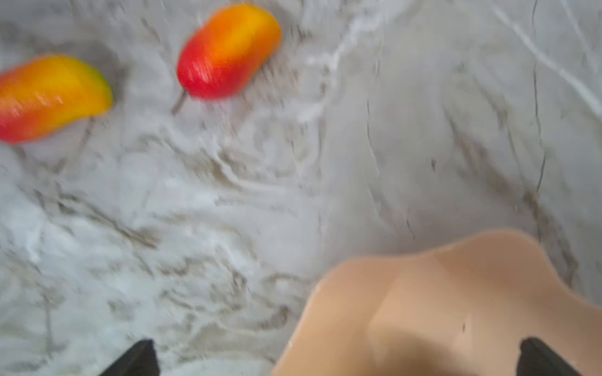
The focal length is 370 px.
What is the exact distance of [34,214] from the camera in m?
0.28

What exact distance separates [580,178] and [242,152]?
253mm

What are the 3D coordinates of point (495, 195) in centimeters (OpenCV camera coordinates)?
(14.3, 0.4, 25.8)

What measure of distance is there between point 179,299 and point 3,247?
0.12 m

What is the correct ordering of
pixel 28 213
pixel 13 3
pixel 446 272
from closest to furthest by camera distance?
pixel 446 272, pixel 28 213, pixel 13 3

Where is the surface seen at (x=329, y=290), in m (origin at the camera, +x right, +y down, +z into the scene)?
(0.016, 0.047, 0.191)

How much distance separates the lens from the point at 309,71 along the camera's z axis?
0.927 feet

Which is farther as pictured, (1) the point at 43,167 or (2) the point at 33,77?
(1) the point at 43,167

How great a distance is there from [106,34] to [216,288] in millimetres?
204

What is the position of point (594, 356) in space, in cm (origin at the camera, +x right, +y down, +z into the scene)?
(16.3, 8.7, 19.8)

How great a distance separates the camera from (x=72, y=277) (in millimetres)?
268

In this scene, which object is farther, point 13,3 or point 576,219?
point 13,3

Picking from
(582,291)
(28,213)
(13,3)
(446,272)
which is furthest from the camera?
(13,3)

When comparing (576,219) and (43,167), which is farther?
(43,167)

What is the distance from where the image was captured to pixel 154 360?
0.337 feet

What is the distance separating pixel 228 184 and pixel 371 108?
0.389ft

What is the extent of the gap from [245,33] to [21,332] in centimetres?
23.0

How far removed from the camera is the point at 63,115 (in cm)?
26.3

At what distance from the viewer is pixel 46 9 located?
0.30m

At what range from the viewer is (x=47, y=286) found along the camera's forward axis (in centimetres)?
26.8

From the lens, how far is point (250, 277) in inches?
10.25

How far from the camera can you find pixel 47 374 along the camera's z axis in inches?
10.19

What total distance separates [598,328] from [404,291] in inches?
4.13
